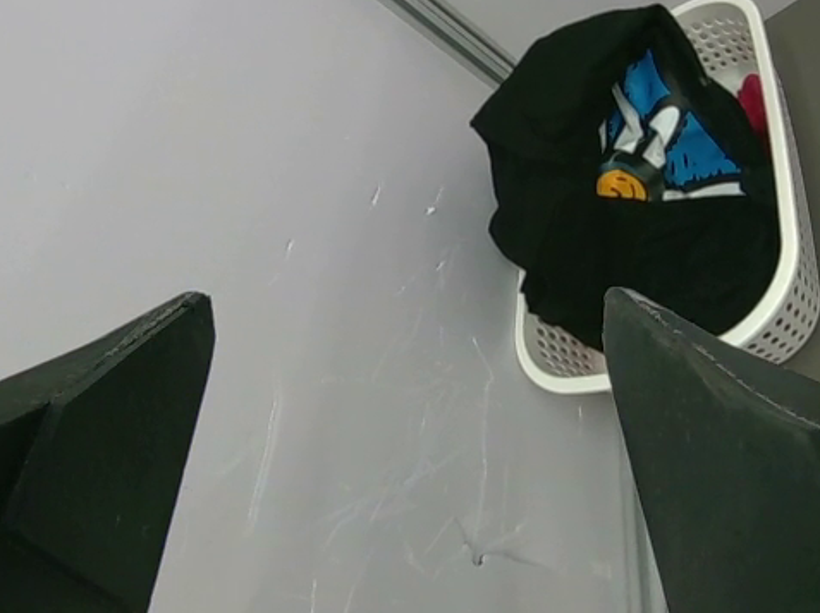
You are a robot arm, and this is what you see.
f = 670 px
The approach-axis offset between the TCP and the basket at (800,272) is 6.7 in.
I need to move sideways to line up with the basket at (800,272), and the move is 10.0 in right.
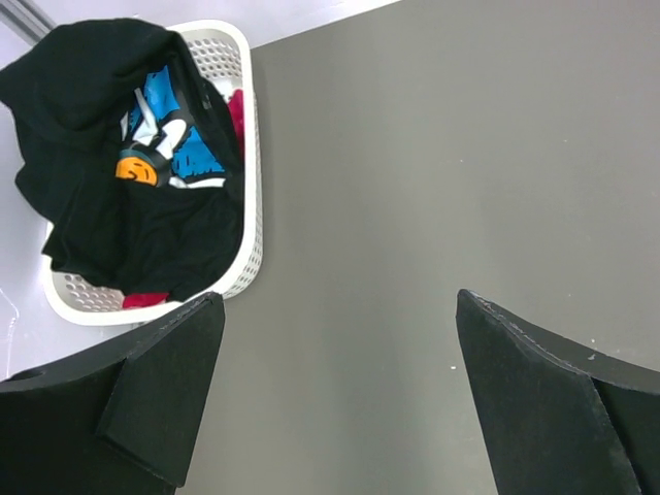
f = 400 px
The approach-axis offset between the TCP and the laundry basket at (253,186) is 8.8 in.
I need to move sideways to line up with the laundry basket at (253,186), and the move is 3.3 in left.
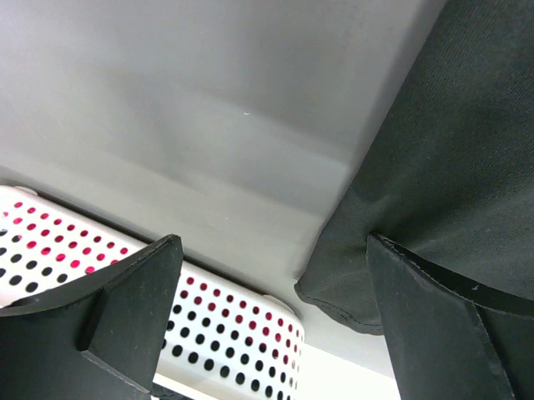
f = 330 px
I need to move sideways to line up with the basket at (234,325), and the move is 1.1 in left.
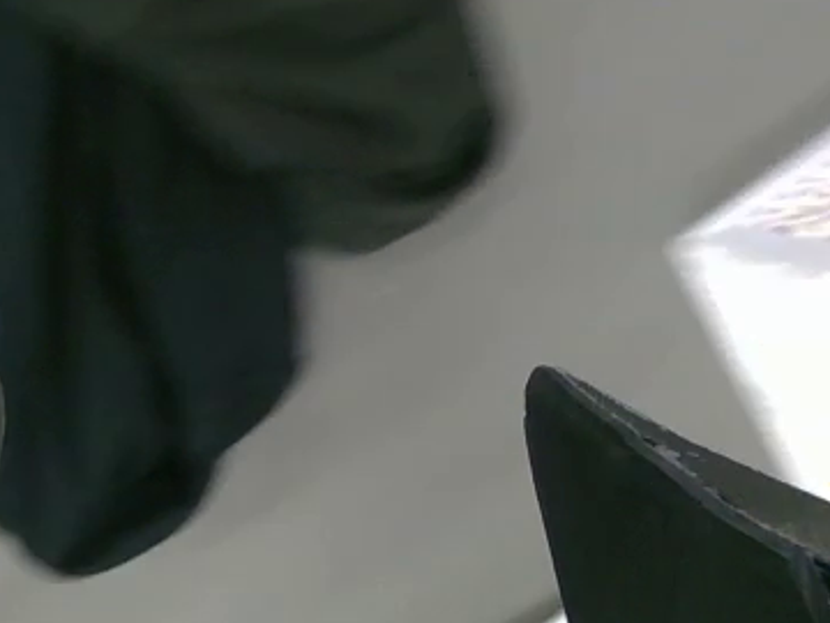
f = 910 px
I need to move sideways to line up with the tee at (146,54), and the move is 1.4 in left.
